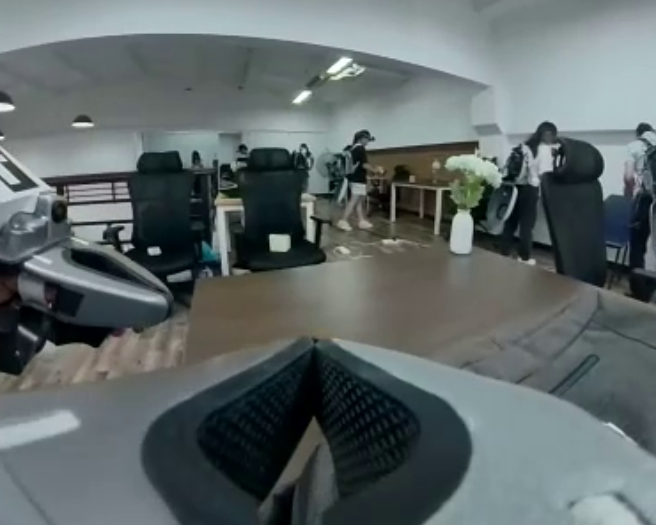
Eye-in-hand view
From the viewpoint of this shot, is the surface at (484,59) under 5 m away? Yes
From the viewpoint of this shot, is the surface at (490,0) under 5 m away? Yes
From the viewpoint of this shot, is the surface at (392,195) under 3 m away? No
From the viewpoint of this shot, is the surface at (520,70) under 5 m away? Yes
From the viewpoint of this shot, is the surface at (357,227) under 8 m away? Yes
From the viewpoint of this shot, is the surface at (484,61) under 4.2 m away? Yes
